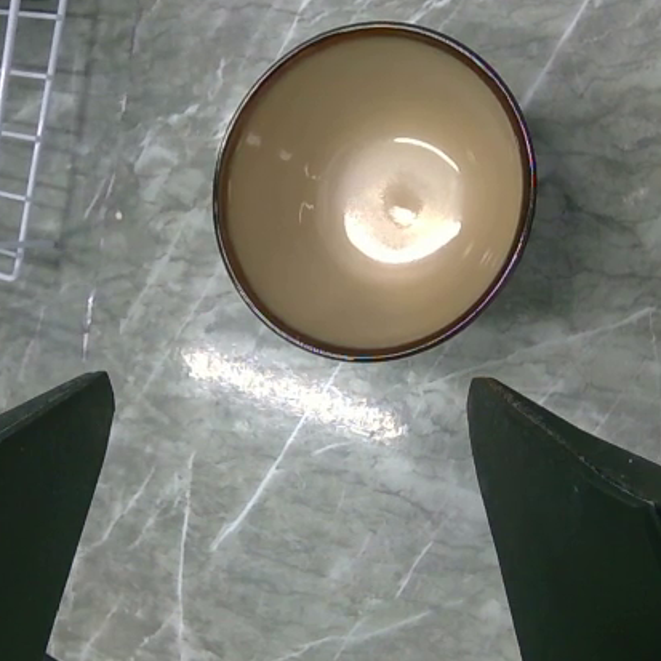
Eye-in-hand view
Does the brown bowl near (376, 186) measure less than 5.8 cm from side to side?
A. Yes
B. No

B

